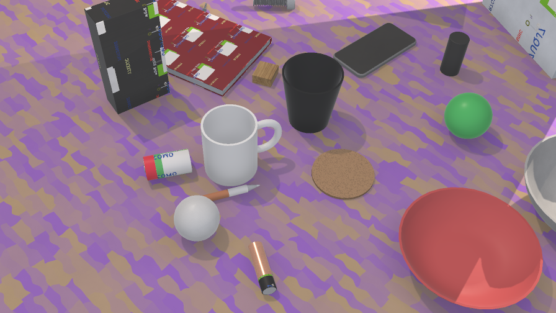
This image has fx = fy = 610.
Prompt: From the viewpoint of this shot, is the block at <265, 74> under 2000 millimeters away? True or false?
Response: True

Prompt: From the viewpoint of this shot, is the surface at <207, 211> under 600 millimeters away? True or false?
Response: False

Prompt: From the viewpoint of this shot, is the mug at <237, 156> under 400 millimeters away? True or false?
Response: False

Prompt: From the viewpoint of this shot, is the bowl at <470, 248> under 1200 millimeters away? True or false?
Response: True

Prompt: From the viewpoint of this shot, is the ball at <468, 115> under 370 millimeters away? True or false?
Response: False

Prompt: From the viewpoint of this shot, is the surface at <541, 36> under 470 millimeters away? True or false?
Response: False

